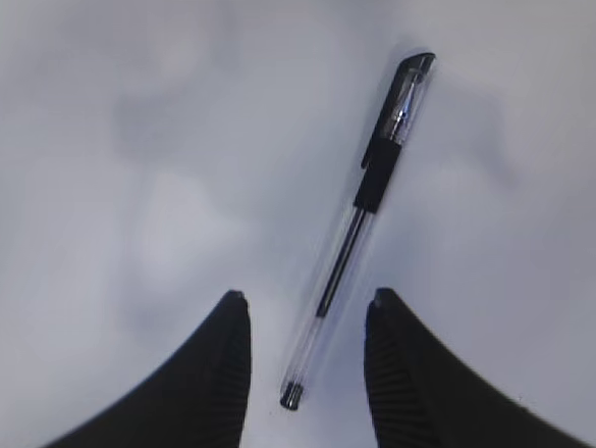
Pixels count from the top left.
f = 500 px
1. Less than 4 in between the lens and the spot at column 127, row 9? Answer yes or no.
No
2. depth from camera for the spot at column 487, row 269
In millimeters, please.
207 mm
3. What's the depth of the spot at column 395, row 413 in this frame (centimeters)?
9 cm
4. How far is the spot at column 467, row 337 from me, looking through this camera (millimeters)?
208 mm
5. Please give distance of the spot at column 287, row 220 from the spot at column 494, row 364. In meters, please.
0.10 m
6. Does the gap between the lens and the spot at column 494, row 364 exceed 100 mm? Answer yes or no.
Yes
